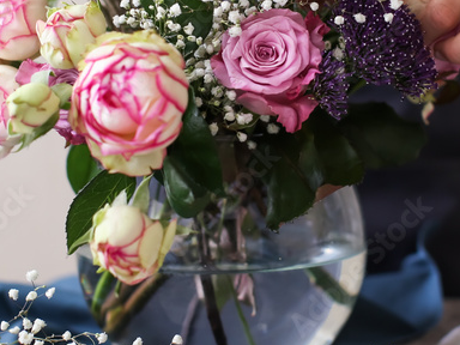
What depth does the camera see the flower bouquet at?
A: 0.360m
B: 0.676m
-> B
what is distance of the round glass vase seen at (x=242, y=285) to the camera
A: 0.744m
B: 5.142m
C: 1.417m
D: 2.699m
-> A
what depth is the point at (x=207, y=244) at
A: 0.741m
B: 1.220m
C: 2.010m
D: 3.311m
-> A
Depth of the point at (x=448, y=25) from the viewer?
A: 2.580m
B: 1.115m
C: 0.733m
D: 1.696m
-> C
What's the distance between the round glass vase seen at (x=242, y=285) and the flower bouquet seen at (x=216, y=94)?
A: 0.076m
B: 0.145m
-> B
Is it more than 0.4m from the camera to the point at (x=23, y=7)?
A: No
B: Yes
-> B
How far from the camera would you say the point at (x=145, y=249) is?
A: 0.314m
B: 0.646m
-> B
